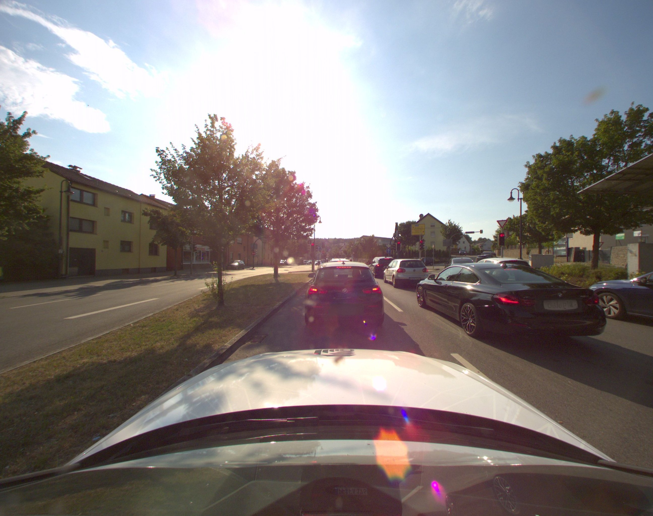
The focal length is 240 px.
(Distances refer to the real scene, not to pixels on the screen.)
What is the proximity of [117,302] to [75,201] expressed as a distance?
51.8 feet

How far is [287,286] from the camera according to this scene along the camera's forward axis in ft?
41.5

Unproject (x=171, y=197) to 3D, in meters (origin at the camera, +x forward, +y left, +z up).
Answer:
(5.83, 3.81, 1.40)

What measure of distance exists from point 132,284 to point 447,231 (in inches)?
2290

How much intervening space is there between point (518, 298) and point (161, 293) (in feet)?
42.6

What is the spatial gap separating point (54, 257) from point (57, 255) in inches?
10.4

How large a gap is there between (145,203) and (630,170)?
33543mm

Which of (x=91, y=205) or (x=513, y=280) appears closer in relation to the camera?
(x=513, y=280)

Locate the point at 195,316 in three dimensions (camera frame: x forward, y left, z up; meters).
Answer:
(5.93, 3.28, -1.44)

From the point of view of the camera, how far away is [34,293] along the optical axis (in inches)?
464

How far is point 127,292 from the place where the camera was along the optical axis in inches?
467

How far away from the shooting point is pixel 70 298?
10.2 m

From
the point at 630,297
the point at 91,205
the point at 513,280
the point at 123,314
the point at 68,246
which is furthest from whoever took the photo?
the point at 91,205

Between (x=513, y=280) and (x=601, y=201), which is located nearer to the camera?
(x=513, y=280)

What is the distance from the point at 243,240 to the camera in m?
50.9

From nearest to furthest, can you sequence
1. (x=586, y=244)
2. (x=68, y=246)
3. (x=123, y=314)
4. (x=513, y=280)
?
(x=513, y=280) < (x=123, y=314) < (x=68, y=246) < (x=586, y=244)

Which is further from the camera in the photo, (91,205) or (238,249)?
(238,249)

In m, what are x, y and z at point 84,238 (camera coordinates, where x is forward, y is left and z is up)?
(18.84, 19.00, 1.34)

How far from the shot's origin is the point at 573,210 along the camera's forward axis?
1206 cm

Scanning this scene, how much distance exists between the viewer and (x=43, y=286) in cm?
1422

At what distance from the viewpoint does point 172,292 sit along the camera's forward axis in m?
11.6

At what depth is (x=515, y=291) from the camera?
395cm

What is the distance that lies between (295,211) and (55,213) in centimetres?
1748
